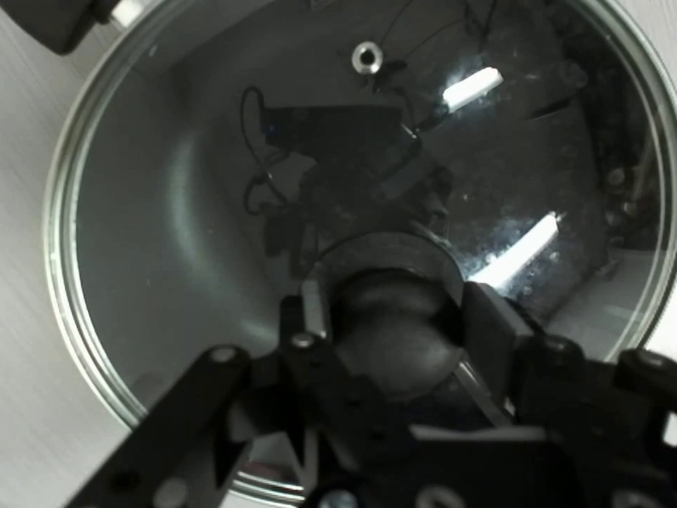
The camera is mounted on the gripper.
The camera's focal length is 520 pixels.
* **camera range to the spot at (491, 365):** 149 mm
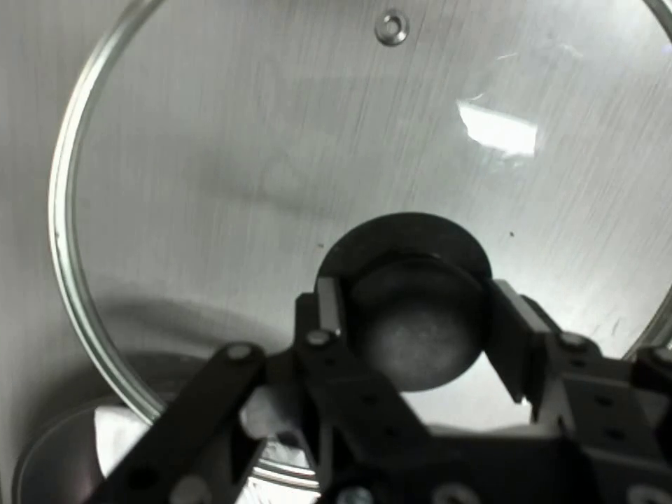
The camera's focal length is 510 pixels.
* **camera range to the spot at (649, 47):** 283 mm
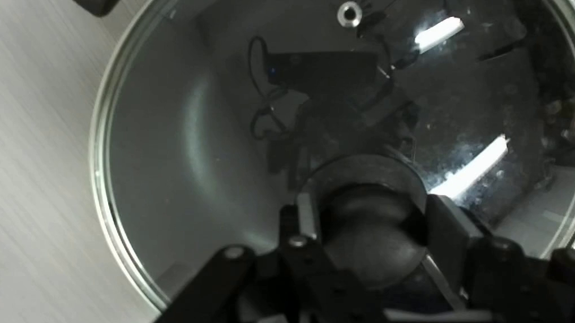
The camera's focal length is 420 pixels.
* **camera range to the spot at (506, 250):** 121 mm
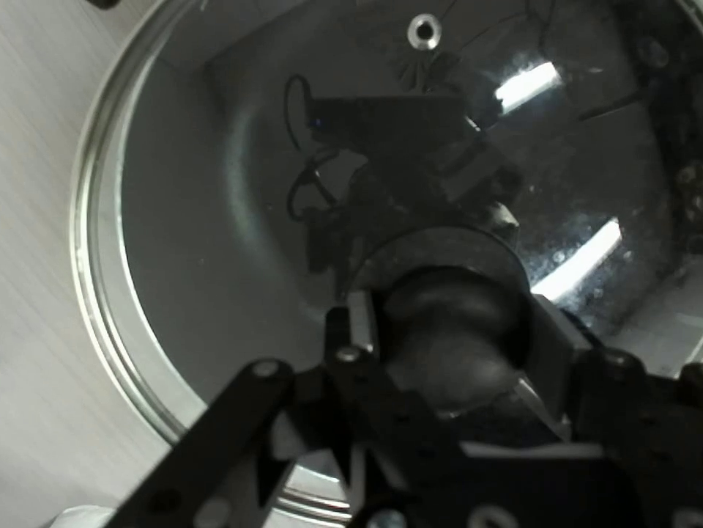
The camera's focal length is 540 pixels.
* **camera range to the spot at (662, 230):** 200 mm
